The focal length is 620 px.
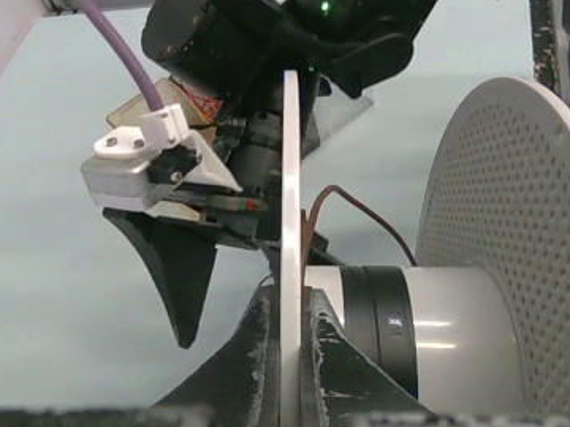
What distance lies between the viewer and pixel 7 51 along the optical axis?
0.905m

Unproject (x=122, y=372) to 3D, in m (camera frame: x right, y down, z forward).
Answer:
(-0.142, 0.140, 0.543)

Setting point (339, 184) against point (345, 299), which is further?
point (339, 184)

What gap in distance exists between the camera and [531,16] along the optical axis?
2.322 ft

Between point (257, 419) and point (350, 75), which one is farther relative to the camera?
point (350, 75)

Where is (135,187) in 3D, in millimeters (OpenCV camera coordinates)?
(-76, -13, 316)

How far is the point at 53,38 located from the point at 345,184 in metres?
0.542

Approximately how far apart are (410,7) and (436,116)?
11.22 inches

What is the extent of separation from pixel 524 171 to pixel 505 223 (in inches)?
0.75

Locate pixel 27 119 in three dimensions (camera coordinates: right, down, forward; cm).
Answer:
(-33.0, -12.1, 80.2)

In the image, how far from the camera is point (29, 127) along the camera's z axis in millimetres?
790

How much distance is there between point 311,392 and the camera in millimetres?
85

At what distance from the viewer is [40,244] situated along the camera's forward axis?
2.164 ft

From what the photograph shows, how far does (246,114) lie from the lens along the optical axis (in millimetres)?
393

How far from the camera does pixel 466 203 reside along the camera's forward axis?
20.3 centimetres

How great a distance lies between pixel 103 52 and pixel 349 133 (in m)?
0.397

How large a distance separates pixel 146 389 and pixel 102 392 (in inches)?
1.64

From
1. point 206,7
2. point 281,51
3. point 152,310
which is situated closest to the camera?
point 206,7

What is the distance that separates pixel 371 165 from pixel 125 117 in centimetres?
26.6

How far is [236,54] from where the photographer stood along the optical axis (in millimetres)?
362

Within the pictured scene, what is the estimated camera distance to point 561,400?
0.464ft

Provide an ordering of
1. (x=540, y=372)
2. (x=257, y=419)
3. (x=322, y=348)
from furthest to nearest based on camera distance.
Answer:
(x=540, y=372), (x=322, y=348), (x=257, y=419)
